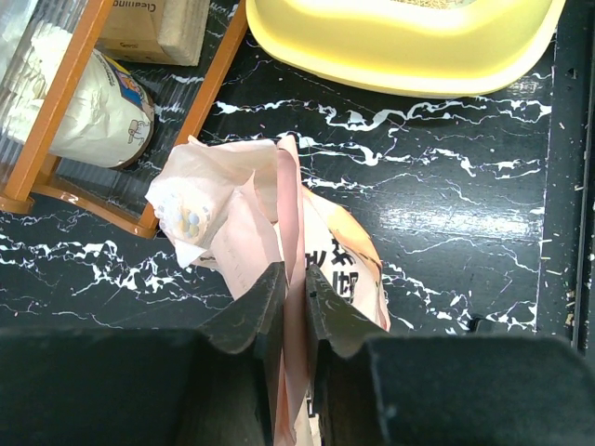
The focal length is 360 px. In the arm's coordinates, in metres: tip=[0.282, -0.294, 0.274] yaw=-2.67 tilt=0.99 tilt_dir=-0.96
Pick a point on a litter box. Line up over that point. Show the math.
Litter box: pixel (442, 48)
Going straight down, the gripper lands at: (294, 273)
Offset right in the picture ≈ 0.087 m
Offset up in the picture ≈ 0.172 m
Picture right, in the arm's axes = (cos(yaw), sin(yaw)) = (cos(-2.67), sin(-2.67)) = (-0.891, -0.454)
Picture up, in the arm's axes = (-sin(yaw), cos(yaw)) = (0.454, -0.891)
Move = offset right · picture right + offset up · picture up = 0.087 · (-0.891, -0.454) + 0.172 · (0.454, -0.891) = (0.001, -0.193) m
Goal = tip + move = (0.282, -0.294) + (0.001, -0.193) = (0.283, -0.487) m
Distance to move = √(0.001² + (-0.193)²) = 0.193 m
Lined up before the move (within 0.02 m)? 0.193 ≥ 0.02, so no
